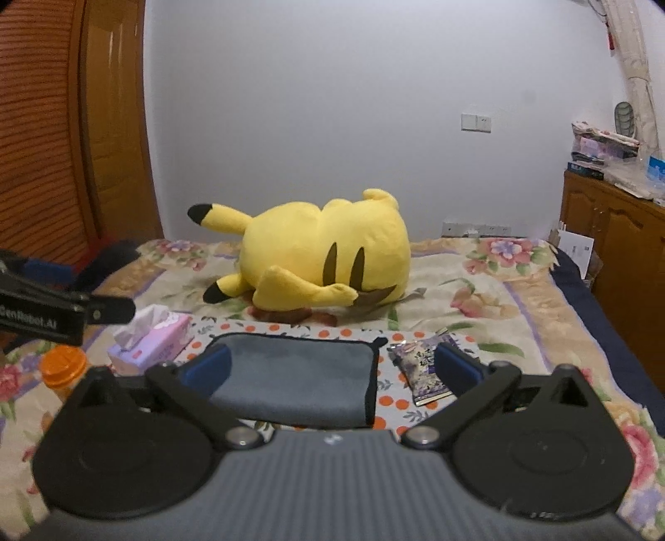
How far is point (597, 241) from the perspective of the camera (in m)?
1.10

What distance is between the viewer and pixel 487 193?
1523 millimetres

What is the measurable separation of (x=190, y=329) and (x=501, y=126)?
1.69 metres

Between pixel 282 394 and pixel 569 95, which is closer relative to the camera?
pixel 282 394

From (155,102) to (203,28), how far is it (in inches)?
22.68

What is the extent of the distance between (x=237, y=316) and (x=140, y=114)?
1719 millimetres

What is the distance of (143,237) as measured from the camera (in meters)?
1.69

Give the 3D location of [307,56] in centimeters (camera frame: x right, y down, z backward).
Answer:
(-14.2, -114.9, -133.9)

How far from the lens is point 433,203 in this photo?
1604 mm

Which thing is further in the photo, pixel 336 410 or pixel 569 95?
pixel 569 95

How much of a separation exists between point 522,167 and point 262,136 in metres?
1.48

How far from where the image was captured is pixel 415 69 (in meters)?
1.30

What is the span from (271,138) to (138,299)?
120.4cm

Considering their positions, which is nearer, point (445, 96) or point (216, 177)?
point (445, 96)

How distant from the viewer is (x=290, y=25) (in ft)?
4.13

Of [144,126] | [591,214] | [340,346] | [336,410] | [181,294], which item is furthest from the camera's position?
[144,126]

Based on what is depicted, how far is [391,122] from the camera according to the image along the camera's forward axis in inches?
57.07

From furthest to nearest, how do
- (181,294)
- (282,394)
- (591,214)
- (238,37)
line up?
(238,37) > (591,214) > (181,294) > (282,394)

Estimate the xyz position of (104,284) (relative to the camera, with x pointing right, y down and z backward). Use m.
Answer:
(-0.672, 0.034, -0.715)

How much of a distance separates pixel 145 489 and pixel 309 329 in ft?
1.82

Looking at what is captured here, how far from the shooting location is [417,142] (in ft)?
4.84

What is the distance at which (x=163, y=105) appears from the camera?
1.53m

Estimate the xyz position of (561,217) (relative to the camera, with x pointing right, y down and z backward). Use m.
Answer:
(1.355, -0.335, -1.447)
